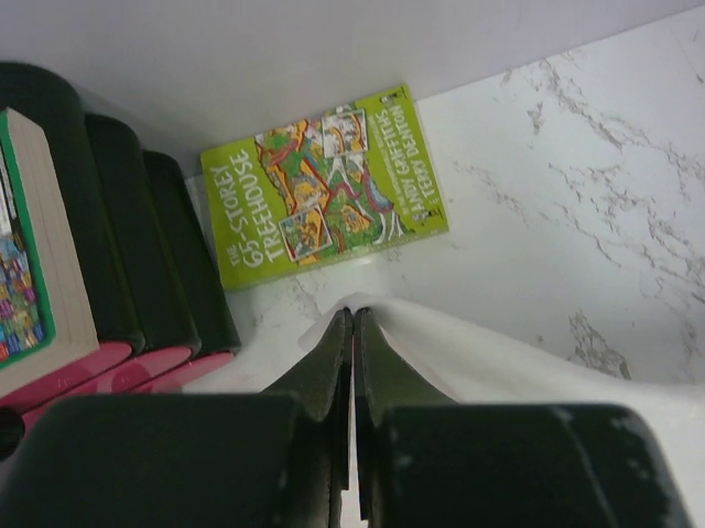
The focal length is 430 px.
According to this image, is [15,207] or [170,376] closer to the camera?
[15,207]

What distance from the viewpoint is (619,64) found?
0.358 metres

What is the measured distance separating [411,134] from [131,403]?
35.0 cm

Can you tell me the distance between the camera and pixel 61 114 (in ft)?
0.870

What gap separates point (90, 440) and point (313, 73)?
344mm

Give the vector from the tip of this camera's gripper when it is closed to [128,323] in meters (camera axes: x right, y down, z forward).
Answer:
(-0.124, 0.013, 0.085)

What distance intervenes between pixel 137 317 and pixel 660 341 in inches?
13.73

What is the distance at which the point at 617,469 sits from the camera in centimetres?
3.0

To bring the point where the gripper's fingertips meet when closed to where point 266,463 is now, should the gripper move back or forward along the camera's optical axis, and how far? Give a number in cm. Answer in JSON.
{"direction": "back", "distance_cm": 11.8}

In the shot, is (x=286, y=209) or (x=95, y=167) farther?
(x=286, y=209)

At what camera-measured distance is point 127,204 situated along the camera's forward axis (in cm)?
29.6

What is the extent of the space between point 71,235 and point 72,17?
13.7cm

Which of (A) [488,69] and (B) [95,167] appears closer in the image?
(B) [95,167]

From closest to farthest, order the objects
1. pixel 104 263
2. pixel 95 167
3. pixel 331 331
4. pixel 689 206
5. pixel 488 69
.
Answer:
pixel 331 331, pixel 104 263, pixel 95 167, pixel 689 206, pixel 488 69

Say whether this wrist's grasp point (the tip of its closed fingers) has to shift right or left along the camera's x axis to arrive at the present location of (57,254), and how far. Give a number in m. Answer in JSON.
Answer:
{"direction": "left", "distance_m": 0.138}

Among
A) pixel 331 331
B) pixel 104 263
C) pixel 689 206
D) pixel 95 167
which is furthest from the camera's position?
pixel 689 206

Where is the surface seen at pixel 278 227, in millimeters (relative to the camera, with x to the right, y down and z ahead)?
(-68, -33, 367)

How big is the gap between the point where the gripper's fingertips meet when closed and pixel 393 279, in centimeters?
21.3

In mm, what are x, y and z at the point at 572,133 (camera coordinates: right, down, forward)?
(177, -109, 354)

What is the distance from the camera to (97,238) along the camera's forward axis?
0.236 metres

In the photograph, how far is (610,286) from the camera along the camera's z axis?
1.055 feet

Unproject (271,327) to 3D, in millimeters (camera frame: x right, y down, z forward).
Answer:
(-75, 53, 375)

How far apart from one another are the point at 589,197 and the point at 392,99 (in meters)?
0.179

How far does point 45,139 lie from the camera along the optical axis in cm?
23.0

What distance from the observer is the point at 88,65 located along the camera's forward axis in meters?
0.283

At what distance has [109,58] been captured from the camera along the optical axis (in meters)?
0.281

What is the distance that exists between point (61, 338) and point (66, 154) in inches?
4.95
